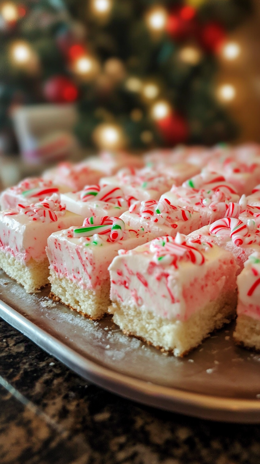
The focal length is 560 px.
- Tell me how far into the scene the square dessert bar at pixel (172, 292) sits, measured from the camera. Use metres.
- That's 0.268 m.
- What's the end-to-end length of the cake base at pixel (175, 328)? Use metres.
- Around 0.059 m long.
